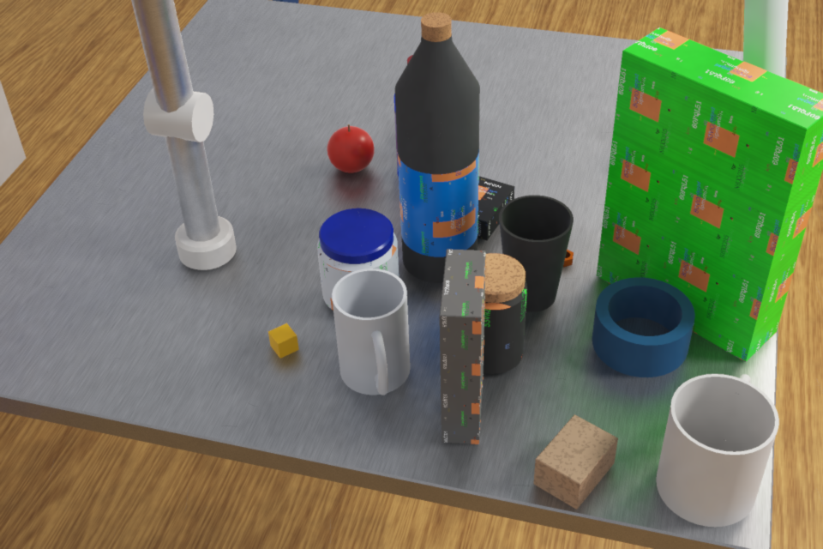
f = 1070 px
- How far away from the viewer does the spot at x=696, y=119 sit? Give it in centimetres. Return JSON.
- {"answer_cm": 100.4}
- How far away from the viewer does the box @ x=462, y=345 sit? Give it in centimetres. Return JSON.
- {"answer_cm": 95.6}
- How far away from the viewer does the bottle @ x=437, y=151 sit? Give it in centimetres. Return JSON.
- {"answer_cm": 110.0}
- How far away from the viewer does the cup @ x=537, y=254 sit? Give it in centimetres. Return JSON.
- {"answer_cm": 111.4}
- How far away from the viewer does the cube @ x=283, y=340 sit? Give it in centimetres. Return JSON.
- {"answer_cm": 113.0}
